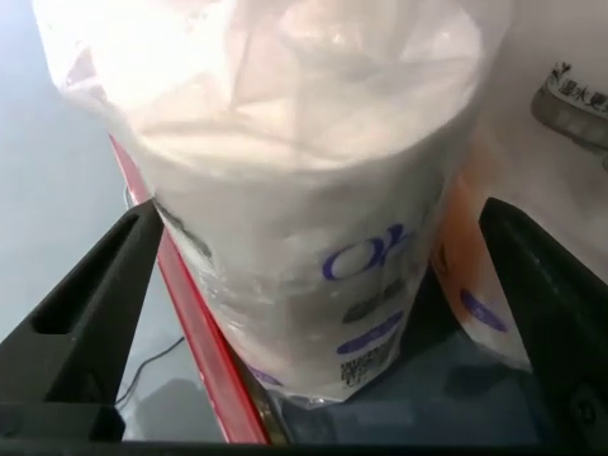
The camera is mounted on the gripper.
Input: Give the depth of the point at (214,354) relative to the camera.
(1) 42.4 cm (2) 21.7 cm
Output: (2)
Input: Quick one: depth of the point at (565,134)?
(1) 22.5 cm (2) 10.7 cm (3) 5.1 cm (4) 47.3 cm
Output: (2)
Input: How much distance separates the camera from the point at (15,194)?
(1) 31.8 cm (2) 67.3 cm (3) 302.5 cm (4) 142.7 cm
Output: (4)
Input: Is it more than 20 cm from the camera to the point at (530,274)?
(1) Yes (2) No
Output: (2)
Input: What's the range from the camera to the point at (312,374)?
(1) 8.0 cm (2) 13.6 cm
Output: (2)
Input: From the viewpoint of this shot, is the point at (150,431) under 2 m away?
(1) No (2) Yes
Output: (2)
